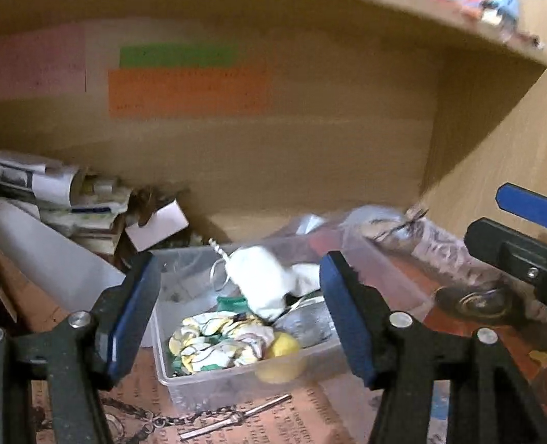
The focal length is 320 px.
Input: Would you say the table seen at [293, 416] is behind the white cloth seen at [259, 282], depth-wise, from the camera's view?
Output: Nope.
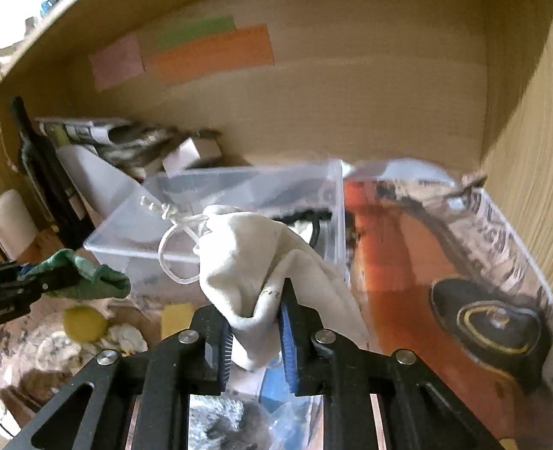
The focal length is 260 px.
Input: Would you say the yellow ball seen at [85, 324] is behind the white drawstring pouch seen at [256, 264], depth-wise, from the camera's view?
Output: Yep.
